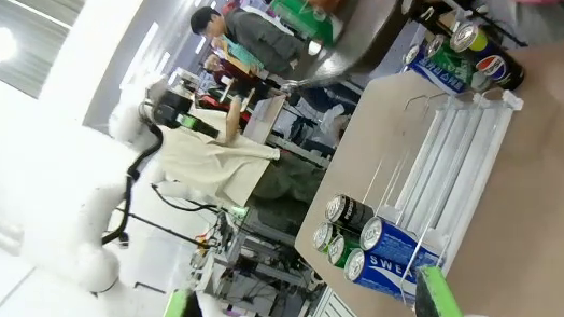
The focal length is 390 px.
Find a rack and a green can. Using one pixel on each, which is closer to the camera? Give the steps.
Rack: pixel (432, 196), depth: about 69.8 cm
Green can: pixel (342, 245), depth: about 62.9 cm
Depths: 62.9 < 69.8
Closer: green can
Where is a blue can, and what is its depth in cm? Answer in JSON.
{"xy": [371, 272], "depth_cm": 55.4}
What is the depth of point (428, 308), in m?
0.123
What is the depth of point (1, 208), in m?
3.383
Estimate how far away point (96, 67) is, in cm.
385.5
